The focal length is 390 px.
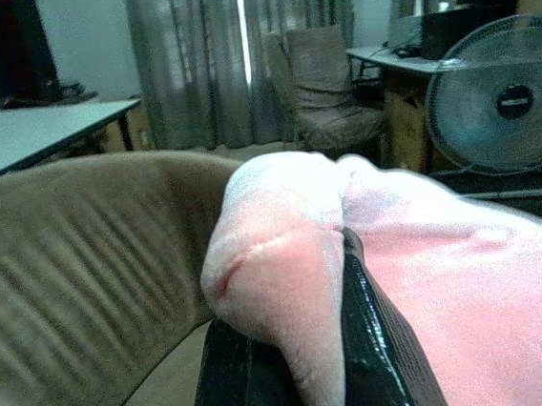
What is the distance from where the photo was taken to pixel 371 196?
0.392ft

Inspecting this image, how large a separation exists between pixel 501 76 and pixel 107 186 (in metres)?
1.094

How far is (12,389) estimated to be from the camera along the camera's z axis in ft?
1.555

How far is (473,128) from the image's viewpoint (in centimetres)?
118.7

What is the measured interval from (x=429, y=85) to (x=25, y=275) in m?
1.163

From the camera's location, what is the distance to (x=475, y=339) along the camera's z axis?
10.0 cm

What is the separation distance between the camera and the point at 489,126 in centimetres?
117.3

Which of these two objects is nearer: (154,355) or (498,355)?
(498,355)

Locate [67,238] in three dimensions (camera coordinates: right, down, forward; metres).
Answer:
(-0.323, 0.057, 0.613)

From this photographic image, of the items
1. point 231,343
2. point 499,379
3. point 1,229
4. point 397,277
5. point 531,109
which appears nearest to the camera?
point 231,343

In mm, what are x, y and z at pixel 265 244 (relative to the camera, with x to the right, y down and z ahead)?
(-1, 7, 62)

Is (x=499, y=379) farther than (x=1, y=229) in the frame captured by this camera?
No

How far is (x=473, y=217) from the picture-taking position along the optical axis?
0.400 ft

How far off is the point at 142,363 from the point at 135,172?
0.346m

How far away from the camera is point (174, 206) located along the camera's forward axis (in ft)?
2.469

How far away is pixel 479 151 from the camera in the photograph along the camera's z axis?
1.218m

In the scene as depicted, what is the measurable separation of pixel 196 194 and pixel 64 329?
32.5 centimetres

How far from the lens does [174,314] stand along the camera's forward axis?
72.5 centimetres

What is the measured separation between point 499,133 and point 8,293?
4.155 ft

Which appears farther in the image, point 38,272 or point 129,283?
point 129,283

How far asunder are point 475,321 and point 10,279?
1.942 feet

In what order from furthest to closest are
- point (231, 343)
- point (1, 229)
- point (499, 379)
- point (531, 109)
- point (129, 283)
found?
point (531, 109), point (129, 283), point (1, 229), point (499, 379), point (231, 343)

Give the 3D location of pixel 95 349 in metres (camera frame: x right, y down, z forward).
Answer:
(-0.267, 0.223, 0.587)
